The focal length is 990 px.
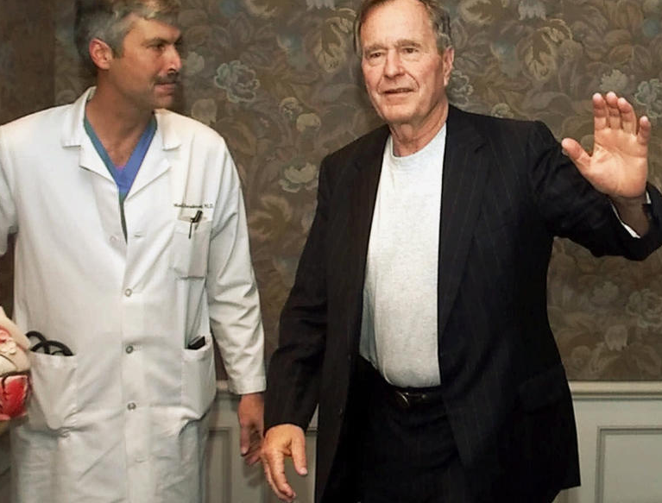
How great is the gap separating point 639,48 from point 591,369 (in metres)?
0.90

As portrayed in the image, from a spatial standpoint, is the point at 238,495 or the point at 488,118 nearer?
the point at 488,118

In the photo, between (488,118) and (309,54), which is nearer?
(488,118)

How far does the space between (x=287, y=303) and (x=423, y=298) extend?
385 millimetres

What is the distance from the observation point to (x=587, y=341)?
2.82m

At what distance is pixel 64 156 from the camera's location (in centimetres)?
191

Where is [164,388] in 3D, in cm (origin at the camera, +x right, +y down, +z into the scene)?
(-33, 27, 194)

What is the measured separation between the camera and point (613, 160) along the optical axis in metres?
1.67

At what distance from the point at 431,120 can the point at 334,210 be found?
0.89ft

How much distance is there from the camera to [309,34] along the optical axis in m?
2.69

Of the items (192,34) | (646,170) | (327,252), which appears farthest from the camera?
(192,34)

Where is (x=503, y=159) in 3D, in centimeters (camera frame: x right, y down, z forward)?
(32, -17, 184)

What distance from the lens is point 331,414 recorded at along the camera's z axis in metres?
1.94

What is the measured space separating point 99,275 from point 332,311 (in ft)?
1.50

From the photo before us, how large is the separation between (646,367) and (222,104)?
1410 mm

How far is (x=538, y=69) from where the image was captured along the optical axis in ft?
8.89

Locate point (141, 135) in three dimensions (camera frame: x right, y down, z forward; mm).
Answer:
(-380, -233, 1987)

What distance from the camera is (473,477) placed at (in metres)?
1.80

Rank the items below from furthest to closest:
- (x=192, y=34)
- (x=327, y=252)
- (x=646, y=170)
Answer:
(x=192, y=34) > (x=327, y=252) > (x=646, y=170)

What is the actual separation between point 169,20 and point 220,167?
31 cm

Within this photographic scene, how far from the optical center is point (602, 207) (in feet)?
5.70

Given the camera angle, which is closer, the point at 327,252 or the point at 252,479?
the point at 327,252

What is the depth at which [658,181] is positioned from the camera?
9.05 feet
